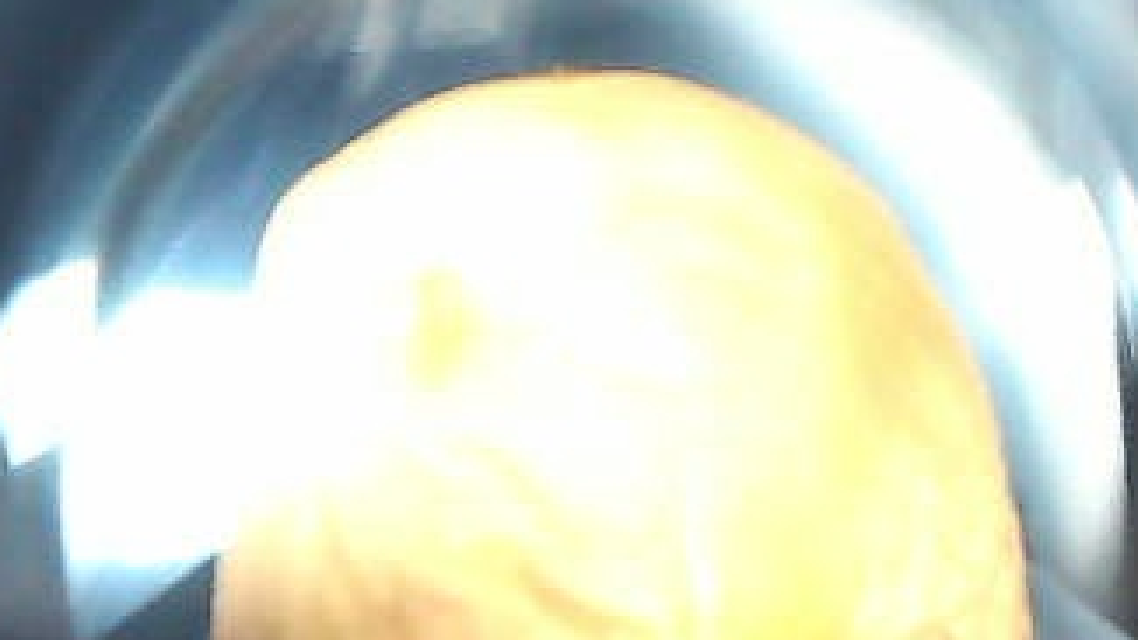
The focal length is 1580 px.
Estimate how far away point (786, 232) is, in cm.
9.7
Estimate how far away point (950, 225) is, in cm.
19.3
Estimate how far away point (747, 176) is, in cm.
9.9
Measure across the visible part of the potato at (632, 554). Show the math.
Actual span ≈ 4.9 cm
Opposite edges: (222, 554), (1024, 554)
Span in pixels = 1024 - 222 = 802 px
